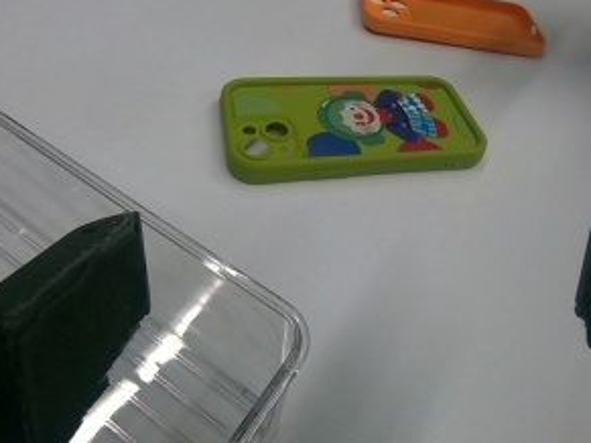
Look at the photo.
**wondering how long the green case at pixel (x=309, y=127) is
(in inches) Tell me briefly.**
Probably 5.9 inches.

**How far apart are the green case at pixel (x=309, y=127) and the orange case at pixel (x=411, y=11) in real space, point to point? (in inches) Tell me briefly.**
The distance is about 7.7 inches.

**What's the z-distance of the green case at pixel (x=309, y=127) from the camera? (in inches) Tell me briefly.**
Around 9.7 inches.

